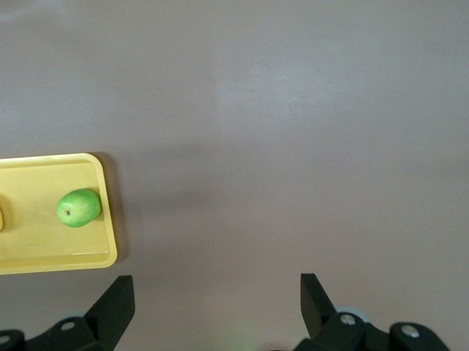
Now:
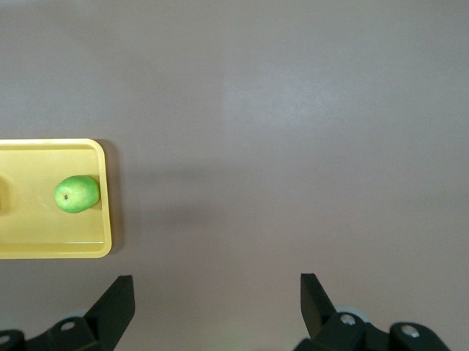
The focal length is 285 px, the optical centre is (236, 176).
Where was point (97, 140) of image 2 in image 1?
[94, 154]
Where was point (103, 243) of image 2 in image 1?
[109, 252]
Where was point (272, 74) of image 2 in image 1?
[264, 77]
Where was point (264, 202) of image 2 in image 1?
[263, 203]
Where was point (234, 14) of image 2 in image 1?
[222, 17]
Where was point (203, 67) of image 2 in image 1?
[194, 74]
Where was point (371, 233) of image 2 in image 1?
[371, 227]
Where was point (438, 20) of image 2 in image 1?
[430, 10]
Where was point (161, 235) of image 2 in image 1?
[164, 241]
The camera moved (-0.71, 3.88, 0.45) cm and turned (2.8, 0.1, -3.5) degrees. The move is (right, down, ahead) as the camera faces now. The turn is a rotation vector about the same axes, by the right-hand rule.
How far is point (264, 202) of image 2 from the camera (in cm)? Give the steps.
Same point in image 1: (263, 203)
Lens distortion: small
Without the rotation = (263, 203) rotated by (-2.8, -0.1, 3.5) degrees = (261, 219)
Disparity in y = 219 − 202 = 17 px
Pixels from centre = 219 − 176 = 43 px
Depth = (focal length × move down − pixels from centre × move ahead) / disparity = (285 × 3.88 − 43 × 0.45) / 17 = (1105.8 − 19.35) / 17 = 1086.45 / 17 = 63.9 cm
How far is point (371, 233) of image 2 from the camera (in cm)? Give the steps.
Same point in image 1: (371, 227)
Lens distortion: small
Without the rotation = (371, 227) rotated by (-2.8, -0.1, 3.5) degrees = (368, 250)
Disparity in y = 250 − 233 = 17 px
Pixels from centre = 250 − 176 = 74 px
Depth = (focal length × move down − pixels from centre × move ahead) / disparity = (285 × 3.88 − 74 × 0.45) / 17 = (1105.8 − 33.3) / 17 = 1072.5 / 17 = 63.1 cm
